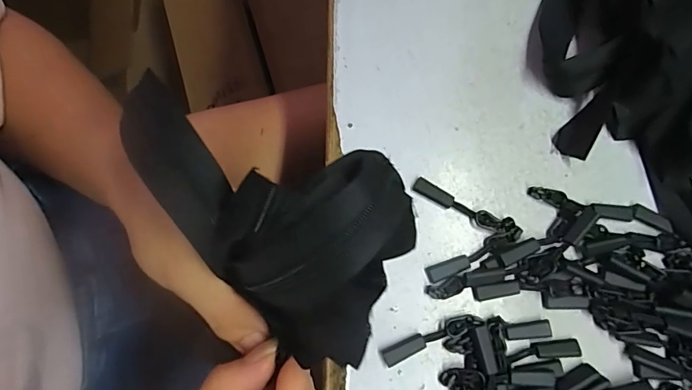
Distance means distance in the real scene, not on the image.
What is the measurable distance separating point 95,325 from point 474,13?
0.322 m

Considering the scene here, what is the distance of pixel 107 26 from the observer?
0.978 metres

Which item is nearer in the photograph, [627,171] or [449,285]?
[449,285]

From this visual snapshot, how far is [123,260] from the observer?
0.299 m

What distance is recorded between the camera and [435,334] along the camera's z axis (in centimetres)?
23.9

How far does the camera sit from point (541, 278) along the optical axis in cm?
24.0

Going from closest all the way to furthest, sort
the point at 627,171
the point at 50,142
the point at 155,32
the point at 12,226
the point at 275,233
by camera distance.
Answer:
1. the point at 275,233
2. the point at 12,226
3. the point at 50,142
4. the point at 627,171
5. the point at 155,32

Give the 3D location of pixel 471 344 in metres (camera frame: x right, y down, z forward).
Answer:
(0.067, 0.080, 0.234)

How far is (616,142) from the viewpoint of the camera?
0.886 feet

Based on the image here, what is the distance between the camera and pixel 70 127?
0.232 metres

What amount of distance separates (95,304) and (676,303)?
0.347 meters

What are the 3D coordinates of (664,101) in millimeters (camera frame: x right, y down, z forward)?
(180, -53, 247)

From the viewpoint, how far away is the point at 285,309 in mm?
178

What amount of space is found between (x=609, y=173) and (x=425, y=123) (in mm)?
115

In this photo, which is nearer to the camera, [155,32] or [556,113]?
[556,113]

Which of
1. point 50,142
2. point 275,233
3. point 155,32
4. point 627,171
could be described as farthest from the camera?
point 155,32

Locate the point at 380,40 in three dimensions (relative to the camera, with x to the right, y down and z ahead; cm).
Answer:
(2.2, -9.9, 27.5)

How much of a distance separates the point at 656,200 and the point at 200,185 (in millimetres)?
260

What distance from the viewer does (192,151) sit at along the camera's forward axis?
0.168 meters

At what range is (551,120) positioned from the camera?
27.1 centimetres

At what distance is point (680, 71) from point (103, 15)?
108.7 cm

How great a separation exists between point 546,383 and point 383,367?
0.278 feet

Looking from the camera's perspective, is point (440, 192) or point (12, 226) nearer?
point (12, 226)
